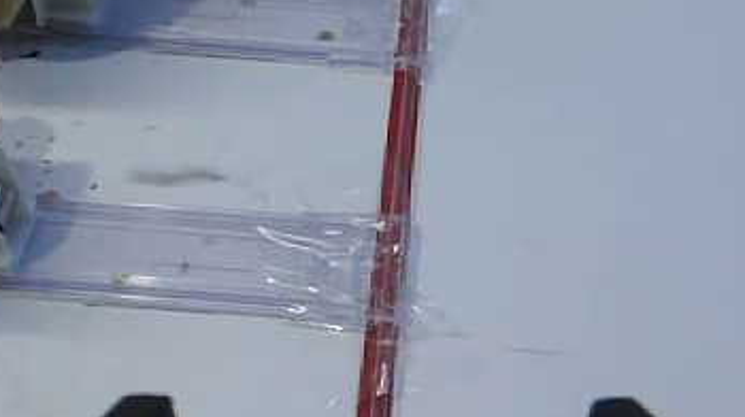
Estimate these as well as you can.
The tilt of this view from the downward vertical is 35°.
